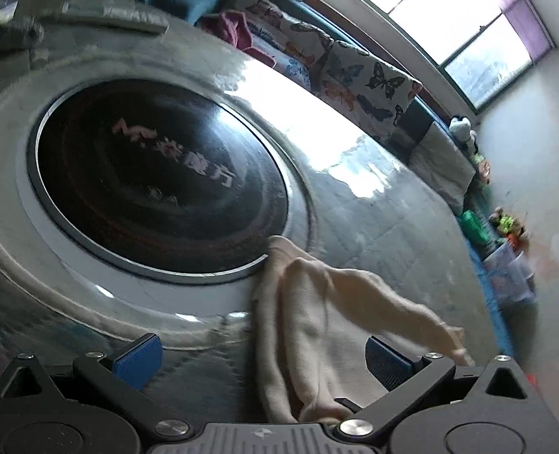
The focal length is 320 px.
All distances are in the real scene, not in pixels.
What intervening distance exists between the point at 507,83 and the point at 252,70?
10.843 ft

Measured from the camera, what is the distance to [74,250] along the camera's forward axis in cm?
15.1

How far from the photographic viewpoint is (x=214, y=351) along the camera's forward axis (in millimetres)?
167

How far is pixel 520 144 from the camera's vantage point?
83.63 inches

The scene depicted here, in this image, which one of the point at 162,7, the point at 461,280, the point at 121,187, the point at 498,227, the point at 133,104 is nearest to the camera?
the point at 121,187

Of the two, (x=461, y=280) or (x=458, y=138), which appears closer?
(x=461, y=280)

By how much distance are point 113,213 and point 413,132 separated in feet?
7.229

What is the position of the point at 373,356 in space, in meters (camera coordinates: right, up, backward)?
(0.040, -0.054, -0.121)

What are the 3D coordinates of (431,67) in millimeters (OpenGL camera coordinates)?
(1364, 1462, -2322)

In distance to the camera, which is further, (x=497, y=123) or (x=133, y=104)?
(x=497, y=123)

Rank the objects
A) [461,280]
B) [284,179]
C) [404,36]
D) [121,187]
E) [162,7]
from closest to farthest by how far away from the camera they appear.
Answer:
[121,187] < [284,179] < [461,280] < [162,7] < [404,36]

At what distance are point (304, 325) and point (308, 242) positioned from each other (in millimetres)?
103

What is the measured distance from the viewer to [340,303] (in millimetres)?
226

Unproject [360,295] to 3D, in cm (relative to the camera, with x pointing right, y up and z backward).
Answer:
(6.3, -5.2, -23.6)

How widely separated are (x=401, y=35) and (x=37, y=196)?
9.271 ft

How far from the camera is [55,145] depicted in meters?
0.180

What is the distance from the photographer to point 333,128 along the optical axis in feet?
1.617

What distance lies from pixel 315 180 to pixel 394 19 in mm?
2694

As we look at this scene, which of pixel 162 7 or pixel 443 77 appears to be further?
pixel 443 77

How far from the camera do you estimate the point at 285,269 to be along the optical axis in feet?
0.721

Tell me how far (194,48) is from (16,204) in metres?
0.354

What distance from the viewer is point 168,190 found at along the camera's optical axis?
8.75 inches

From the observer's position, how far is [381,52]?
2045mm
